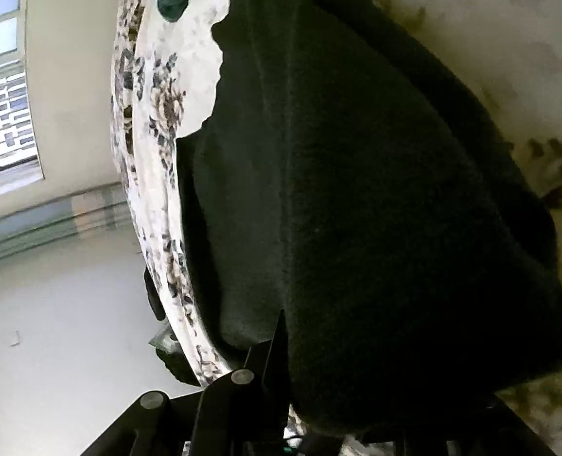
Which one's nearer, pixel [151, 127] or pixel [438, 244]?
Pixel [438, 244]
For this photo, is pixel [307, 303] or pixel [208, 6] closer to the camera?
Pixel [307, 303]
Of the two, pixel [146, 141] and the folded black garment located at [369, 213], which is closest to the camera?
The folded black garment located at [369, 213]
